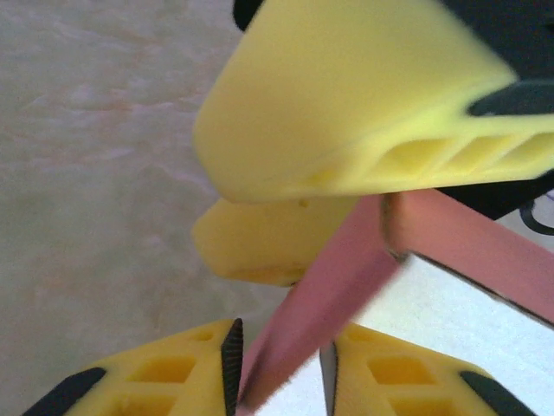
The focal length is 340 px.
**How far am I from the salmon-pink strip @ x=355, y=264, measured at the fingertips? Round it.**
0.04 meters

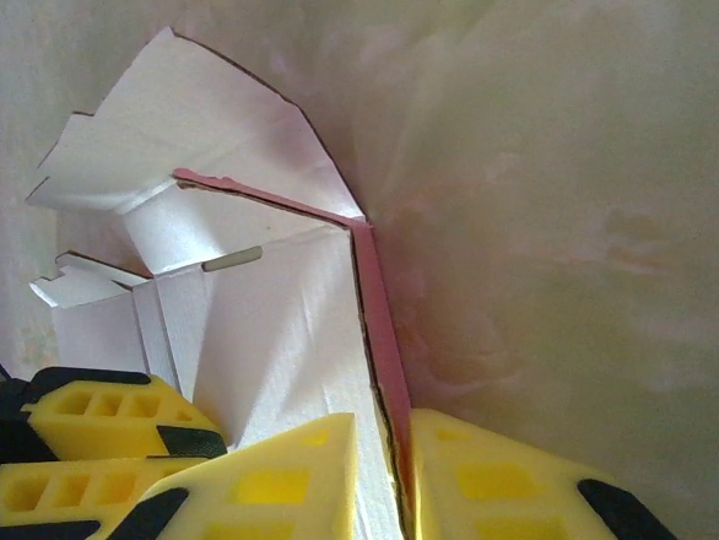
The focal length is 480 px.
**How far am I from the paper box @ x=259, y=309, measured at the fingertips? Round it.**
0.07 meters

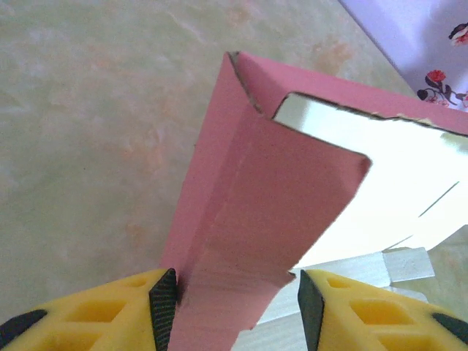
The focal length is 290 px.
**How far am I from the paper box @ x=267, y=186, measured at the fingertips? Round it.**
0.04 meters

